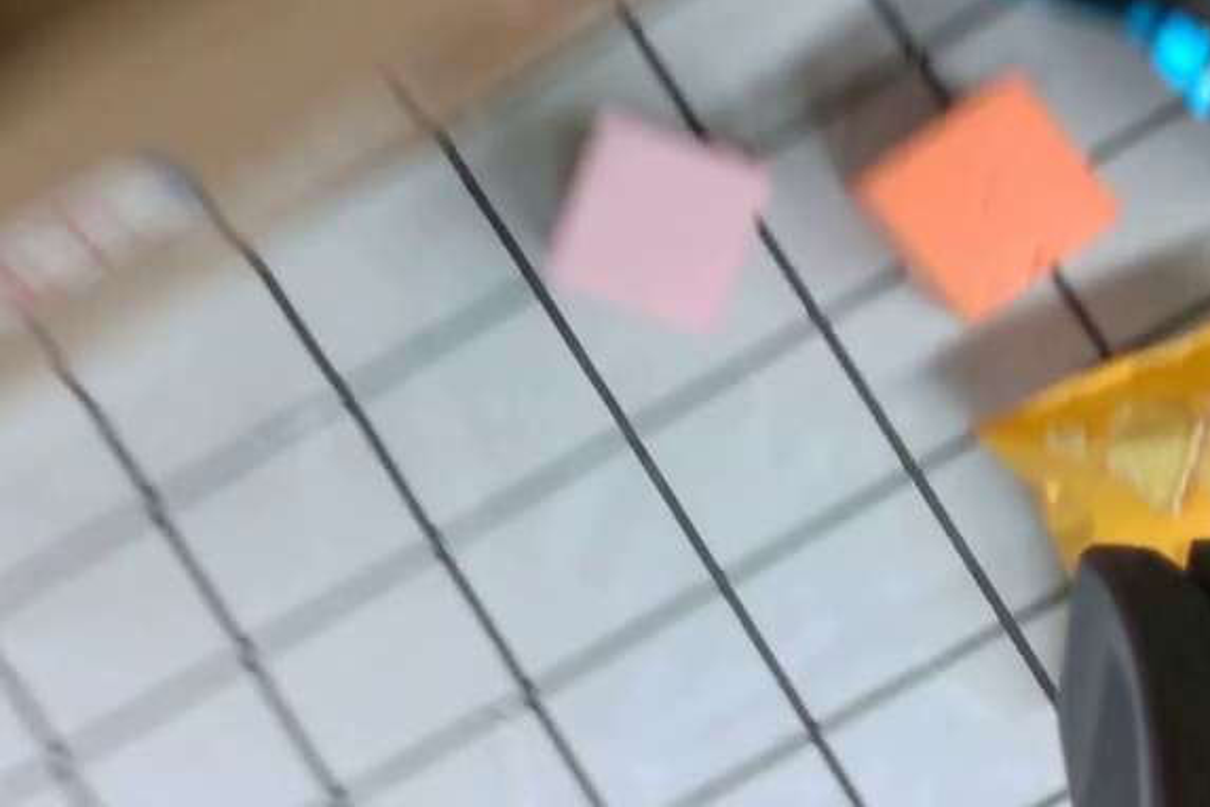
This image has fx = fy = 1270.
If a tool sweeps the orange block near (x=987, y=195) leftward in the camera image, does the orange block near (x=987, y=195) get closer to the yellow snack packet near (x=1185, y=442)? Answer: No
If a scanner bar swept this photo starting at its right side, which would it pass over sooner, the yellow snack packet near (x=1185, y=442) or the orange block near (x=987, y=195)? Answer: The yellow snack packet
